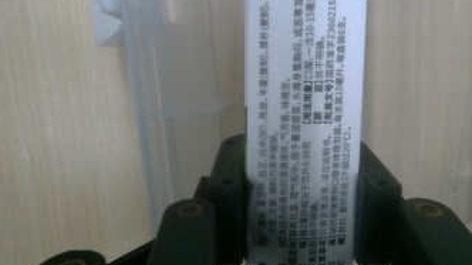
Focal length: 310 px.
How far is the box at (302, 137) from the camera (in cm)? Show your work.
True span: about 3.0 cm
Edges: (245, 137), (360, 138)
Span in pixels = sqrt((360 - 245)^2 + (138 - 137)^2) = 115 px
Depth = focal length * true span / span in pixels = 310 * 3.0 / 115 = 8.1 cm
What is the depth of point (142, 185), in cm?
20.3
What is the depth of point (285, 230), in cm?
8.1
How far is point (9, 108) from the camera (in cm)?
19.1
